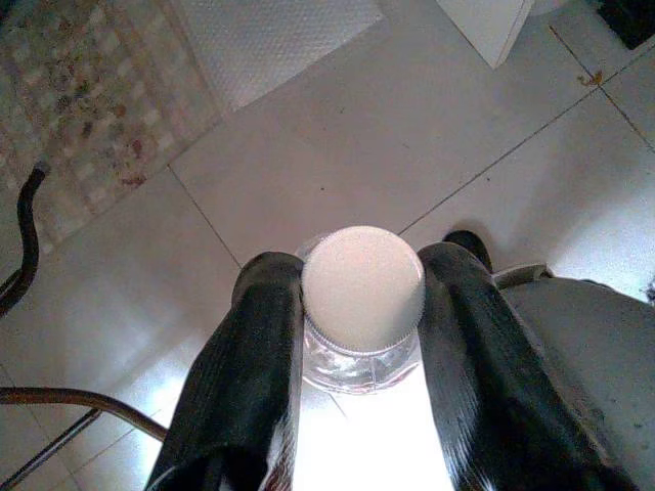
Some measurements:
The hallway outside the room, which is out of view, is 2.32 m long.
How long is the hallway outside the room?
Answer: The hallway outside the room is 2.32 m long.
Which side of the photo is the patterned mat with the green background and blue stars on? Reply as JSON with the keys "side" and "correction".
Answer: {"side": "left", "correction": "The mat doesn't have blue stars on green; it has a pale checked pattern with reddish and dark marks."}
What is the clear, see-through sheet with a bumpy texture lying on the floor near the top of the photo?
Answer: Bubble wrap
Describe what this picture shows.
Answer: Two black gripper fingers hold a clear container with a white lid above a pale tiled floor, with a patterned mat, a bumpy plastic sheet and some dark tubes or cables nearby.
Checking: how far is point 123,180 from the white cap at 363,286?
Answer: 30.5 inches.
